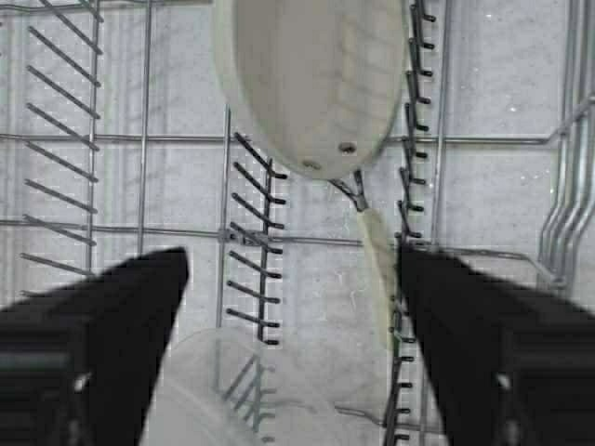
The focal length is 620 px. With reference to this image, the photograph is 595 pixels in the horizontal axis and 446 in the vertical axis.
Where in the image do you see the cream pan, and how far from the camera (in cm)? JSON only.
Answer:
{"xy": [307, 74], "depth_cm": 39.7}

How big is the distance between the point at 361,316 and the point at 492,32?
0.206 m

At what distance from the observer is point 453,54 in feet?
1.314

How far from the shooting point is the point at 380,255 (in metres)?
0.434

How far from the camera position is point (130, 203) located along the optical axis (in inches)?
19.17

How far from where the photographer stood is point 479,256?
1.352ft

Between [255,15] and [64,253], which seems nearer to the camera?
[255,15]

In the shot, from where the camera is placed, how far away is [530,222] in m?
0.408

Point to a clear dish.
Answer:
(251, 400)

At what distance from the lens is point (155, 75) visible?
47.3 cm

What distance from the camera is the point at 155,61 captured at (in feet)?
1.549

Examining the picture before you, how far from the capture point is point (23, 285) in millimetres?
509

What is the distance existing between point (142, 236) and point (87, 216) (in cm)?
4.5

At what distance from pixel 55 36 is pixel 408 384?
380 mm

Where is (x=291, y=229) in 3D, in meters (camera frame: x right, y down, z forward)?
(-0.006, -0.009, 0.451)

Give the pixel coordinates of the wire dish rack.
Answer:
[139, 139]

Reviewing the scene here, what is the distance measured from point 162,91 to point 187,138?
1.66 inches

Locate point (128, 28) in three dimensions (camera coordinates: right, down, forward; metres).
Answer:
(-0.131, -0.164, 0.475)
